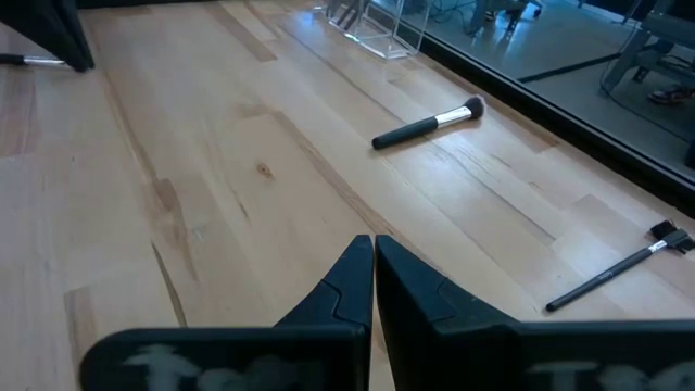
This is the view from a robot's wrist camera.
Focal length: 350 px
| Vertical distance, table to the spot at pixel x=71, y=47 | 0.024 meters |
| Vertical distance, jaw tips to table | 0.086 meters |
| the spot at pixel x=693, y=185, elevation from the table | 0.017 meters |
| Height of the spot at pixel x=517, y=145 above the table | 0.000 meters |
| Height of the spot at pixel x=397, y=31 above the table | 0.016 meters |
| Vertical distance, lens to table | 0.173 meters |
